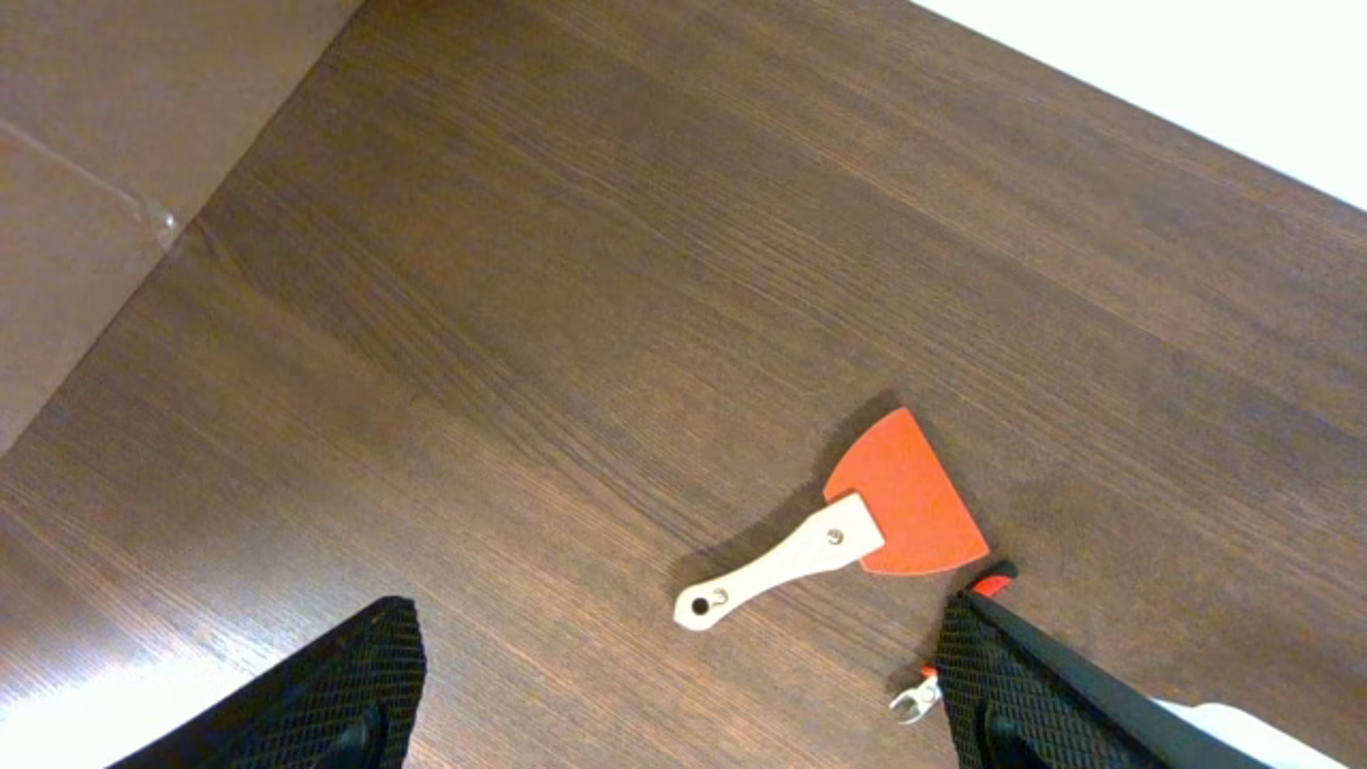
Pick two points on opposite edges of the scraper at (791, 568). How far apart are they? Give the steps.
Physical size ≈ 17.7 cm
Edges: (690, 627), (946, 478)
Apparent size = √((946 - 690)² + (627 - 478)²) = 296 px
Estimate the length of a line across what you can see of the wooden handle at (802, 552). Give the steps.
Physical size ≈ 12.9 cm
Edges: (676, 616), (873, 517)
Apparent size = √((873 - 676)² + (616 - 517)²) = 220 px
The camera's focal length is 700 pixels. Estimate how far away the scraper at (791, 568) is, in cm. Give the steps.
Depth = focal length · physical size / apparent size = 700 · 17.7 / 296 = 41.9 cm
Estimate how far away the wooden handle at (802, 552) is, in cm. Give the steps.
Depth = focal length · physical size / apparent size = 700 · 12.9 / 220 = 41.0 cm
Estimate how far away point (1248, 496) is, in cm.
42.1
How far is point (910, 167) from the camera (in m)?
0.476
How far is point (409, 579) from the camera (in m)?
0.426
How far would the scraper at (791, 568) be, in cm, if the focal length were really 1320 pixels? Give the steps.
Depth = focal length · physical size / apparent size = 1320 · 17.7 / 296 = 78.9 cm
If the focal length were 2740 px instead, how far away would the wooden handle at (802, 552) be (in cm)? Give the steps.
Depth = focal length · physical size / apparent size = 2740 · 12.9 / 220 = 160.7 cm
